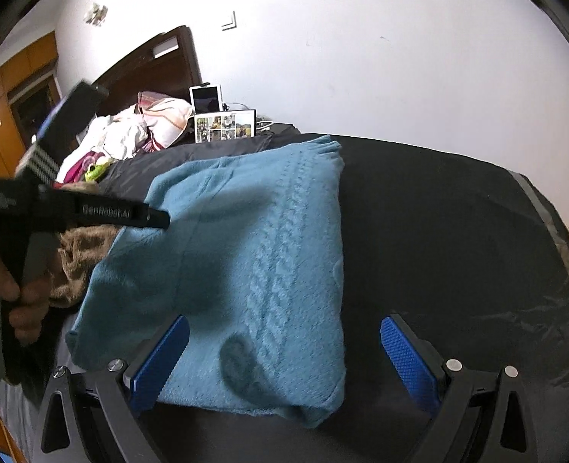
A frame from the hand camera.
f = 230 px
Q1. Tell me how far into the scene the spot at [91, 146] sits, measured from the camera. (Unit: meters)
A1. About 1.074 meters from the camera.

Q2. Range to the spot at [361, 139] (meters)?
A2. Somewhere near 0.422 meters.

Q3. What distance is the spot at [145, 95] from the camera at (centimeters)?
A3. Close to 110.3 centimeters.

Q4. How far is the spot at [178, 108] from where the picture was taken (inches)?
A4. It's 37.6 inches away.

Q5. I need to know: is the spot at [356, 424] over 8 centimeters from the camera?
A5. Yep

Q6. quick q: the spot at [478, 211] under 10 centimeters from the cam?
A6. Nope

